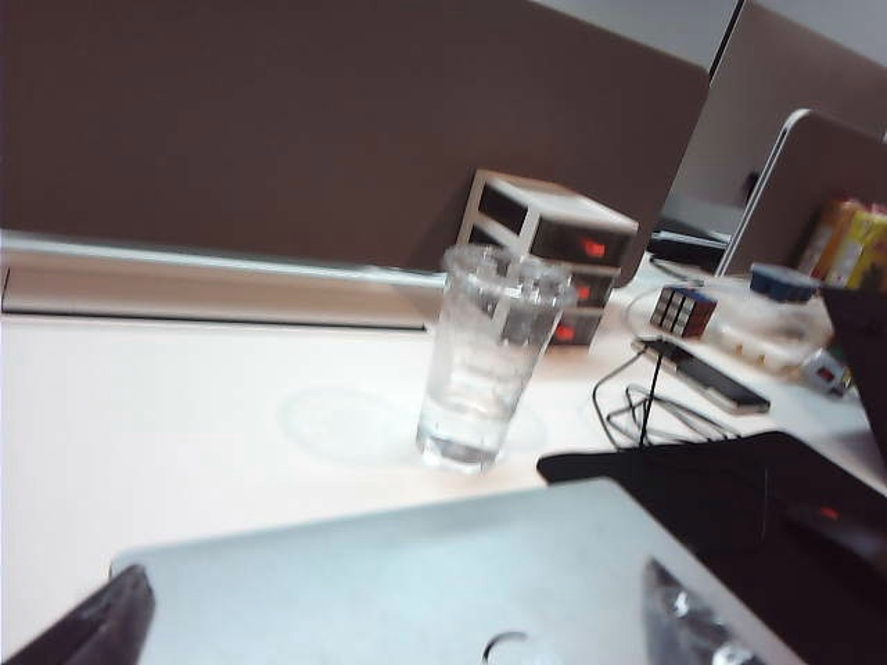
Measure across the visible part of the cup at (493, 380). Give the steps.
True size ≈ 15.8 cm
Opposite edges: (480, 470), (513, 254)
Size in the image = √((513 - 480)² + (470 - 254)²) = 219 px
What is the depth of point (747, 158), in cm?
130.1
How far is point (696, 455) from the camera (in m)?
0.567
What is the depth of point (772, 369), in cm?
85.5
